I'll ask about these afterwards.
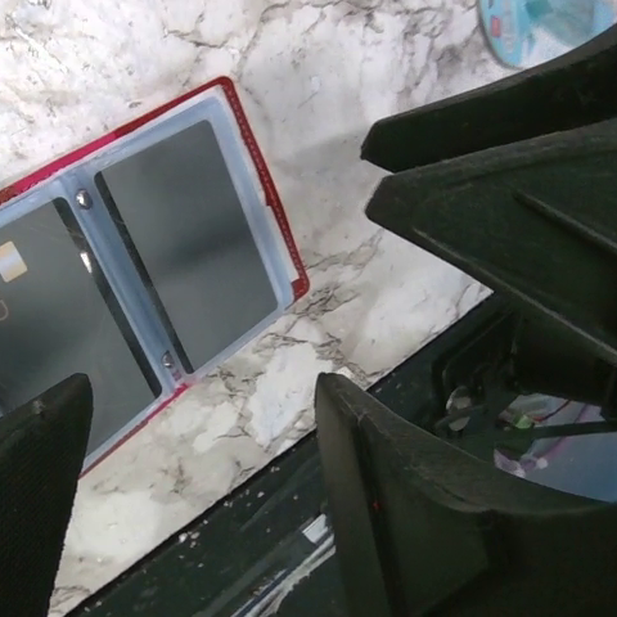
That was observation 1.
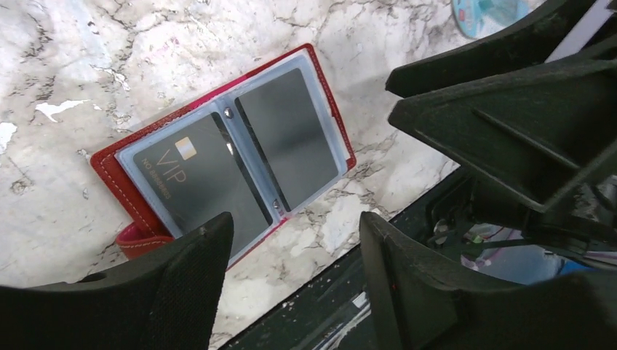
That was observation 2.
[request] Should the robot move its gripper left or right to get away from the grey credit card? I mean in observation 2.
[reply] right
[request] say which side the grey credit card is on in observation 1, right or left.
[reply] left
